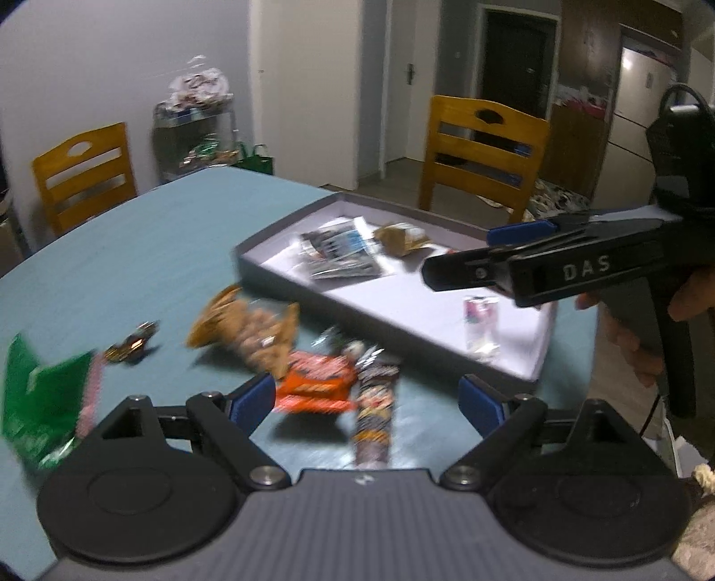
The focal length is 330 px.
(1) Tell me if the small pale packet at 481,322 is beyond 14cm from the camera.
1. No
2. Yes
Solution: 2
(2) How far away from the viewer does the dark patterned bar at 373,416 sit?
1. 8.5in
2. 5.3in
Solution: 1
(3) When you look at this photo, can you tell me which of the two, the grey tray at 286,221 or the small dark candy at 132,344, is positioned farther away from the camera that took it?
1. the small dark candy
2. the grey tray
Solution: 2
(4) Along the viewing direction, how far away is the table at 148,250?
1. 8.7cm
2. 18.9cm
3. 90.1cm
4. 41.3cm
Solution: 4
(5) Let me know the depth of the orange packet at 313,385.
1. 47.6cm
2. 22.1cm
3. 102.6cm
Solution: 2
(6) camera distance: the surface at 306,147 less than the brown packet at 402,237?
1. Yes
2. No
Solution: 2
